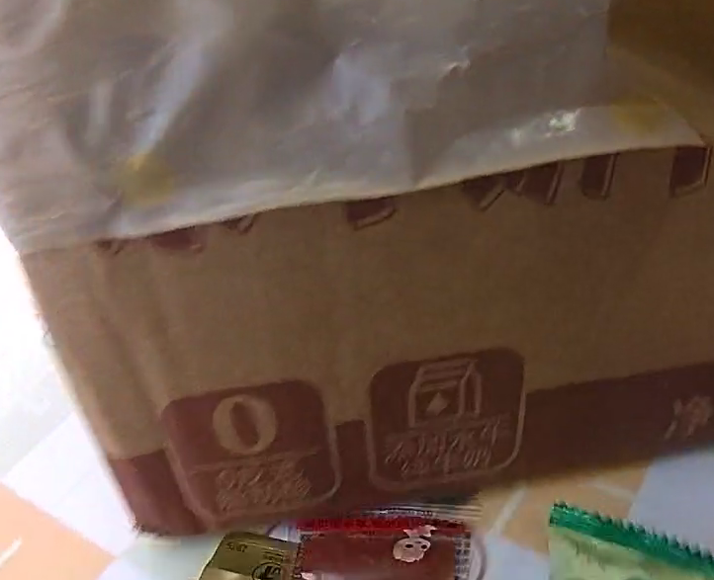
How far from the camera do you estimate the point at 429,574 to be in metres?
0.162

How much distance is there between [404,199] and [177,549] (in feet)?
0.371

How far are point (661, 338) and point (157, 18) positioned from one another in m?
0.127

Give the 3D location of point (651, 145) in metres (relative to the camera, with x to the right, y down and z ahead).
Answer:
(0.051, -0.027, 0.122)

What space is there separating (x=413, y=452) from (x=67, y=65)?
115 millimetres

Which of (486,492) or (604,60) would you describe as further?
(486,492)

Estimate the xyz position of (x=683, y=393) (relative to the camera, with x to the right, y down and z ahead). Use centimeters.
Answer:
(8.4, 2.4, 17.6)

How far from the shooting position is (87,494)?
199 millimetres

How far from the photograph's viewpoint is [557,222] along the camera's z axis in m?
0.138

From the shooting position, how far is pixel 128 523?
0.624ft

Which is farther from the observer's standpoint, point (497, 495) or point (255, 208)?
point (497, 495)

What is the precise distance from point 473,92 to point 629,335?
7.5 cm

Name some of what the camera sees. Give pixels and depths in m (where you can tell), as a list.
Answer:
- cardboard box [475,312]: 0.149 m
- gold packet [233,566]

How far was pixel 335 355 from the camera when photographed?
151mm

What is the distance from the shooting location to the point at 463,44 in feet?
0.366

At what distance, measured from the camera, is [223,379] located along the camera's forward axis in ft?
0.490

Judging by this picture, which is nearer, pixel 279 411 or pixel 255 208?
pixel 255 208

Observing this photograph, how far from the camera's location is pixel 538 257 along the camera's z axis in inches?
5.62
